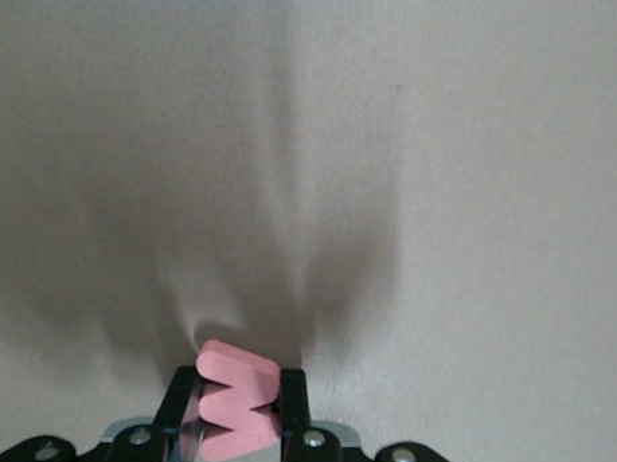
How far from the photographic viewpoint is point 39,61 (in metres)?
0.13

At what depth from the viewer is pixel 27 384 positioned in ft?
0.49

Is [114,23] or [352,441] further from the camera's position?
[352,441]

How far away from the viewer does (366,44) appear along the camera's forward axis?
0.459ft

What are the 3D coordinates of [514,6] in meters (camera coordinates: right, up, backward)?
(0.055, 0.061, -0.142)

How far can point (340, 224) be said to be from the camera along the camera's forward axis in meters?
0.15

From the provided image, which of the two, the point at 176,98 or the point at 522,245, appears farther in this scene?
the point at 522,245

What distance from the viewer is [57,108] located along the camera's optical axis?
134mm

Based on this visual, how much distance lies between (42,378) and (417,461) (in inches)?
4.27

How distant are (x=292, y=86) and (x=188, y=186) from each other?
1.54 inches

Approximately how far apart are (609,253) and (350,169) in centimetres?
8.3

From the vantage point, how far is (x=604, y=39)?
0.15 metres

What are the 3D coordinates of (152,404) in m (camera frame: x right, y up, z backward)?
(-0.047, -0.052, -0.155)

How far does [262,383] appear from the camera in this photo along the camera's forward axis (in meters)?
0.15

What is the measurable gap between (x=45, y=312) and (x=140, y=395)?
1.47 inches

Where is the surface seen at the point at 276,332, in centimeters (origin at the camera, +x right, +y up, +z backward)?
(-1.0, -3.0, -15.5)

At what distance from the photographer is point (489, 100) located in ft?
0.48

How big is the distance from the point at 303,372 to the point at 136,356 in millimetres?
50

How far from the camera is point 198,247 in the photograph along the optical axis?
146 mm

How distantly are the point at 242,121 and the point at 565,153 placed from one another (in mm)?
92
